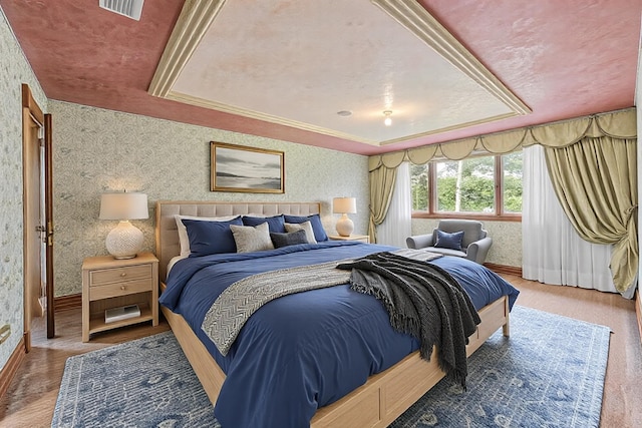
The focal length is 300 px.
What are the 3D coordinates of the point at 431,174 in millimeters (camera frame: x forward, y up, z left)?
(5621, 742, -2104)

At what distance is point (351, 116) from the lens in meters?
3.69

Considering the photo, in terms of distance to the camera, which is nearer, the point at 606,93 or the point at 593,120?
the point at 606,93

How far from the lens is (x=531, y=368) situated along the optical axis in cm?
208

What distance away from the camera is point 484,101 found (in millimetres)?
3238

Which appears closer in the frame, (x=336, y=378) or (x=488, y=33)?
(x=336, y=378)

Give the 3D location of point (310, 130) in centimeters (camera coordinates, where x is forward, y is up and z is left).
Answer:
(417, 117, 15)

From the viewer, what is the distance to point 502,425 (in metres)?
1.56

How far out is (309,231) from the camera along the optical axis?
12.2 feet

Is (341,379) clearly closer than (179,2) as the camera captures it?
Yes

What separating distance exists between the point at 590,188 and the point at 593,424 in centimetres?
324

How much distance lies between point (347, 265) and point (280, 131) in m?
2.66

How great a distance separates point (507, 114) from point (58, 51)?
14.5ft

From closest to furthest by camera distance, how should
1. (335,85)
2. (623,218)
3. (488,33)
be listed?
(488,33), (335,85), (623,218)

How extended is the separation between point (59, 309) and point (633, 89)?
6129mm

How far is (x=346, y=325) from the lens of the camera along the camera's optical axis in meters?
1.41

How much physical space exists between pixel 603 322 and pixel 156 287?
430 cm

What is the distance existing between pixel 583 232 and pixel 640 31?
272 cm

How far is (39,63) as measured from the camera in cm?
225

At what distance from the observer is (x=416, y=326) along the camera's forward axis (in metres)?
1.64

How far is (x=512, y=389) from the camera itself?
6.08 feet

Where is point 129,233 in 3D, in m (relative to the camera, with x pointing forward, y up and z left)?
(2.92, -0.19, 1.88)

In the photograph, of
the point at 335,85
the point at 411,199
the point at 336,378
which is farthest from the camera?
the point at 411,199
